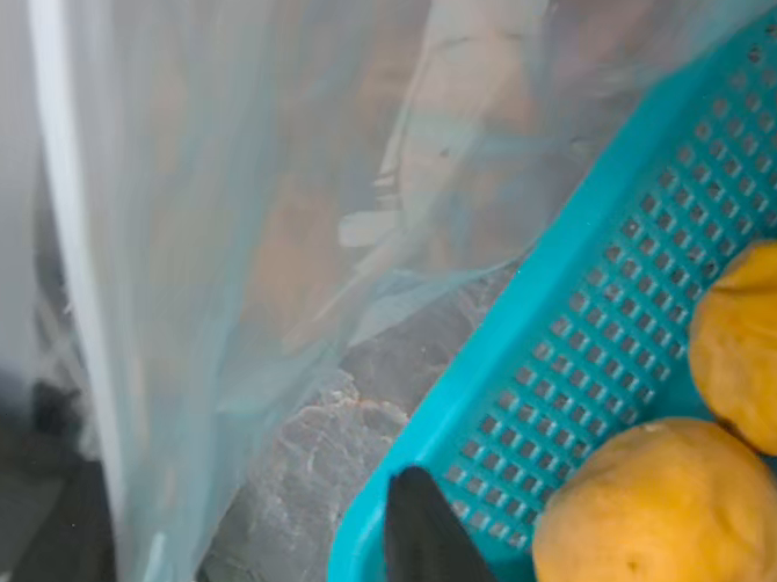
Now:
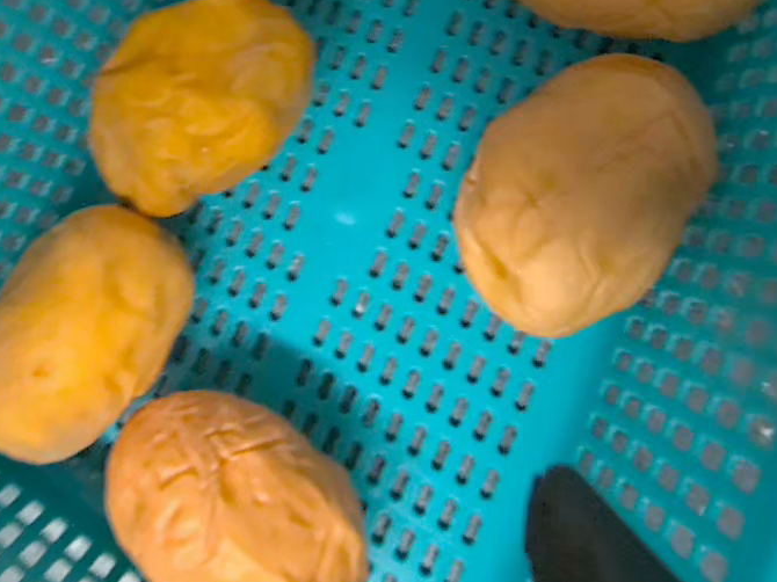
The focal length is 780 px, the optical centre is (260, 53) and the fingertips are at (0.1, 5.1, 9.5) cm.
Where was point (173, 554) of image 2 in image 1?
out of view
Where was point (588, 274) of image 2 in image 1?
out of view
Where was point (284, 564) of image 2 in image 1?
out of view
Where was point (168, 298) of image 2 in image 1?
out of view
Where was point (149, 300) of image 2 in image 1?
[757, 538]
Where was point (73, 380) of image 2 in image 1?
out of view
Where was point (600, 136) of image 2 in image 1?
out of view
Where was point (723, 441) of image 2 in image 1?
out of view
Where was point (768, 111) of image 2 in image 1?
out of view
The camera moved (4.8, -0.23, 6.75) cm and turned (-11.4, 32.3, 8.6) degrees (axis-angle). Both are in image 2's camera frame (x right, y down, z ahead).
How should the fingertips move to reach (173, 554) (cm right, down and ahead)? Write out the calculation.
In image 1: out of view, so can't triangulate
Depth by eye ≈ 23.8 cm
Right of the camera ≈ -2.7 cm
Down from the camera ≈ 14.3 cm
From the fingertips = (right, down, depth) − fingertips = (-2.7, 14.3, 23.8) − (0.1, 5.1, 9.5) = (-2.8, 9.2, 14.3) cm
Between the fingers? no
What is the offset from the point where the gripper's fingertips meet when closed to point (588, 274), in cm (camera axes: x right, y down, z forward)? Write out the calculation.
In image 1: out of view, so can't triangulate
Depth by eye ≈ 23.4 cm
Right of the camera ≈ 9.9 cm
Down from the camera ≈ 6.2 cm
From the fingertips = (right, down, depth) − fingertips = (9.9, 6.2, 23.4) − (0.1, 5.1, 9.5) = (9.8, 1.1, 13.9) cm
Between the fingers? no
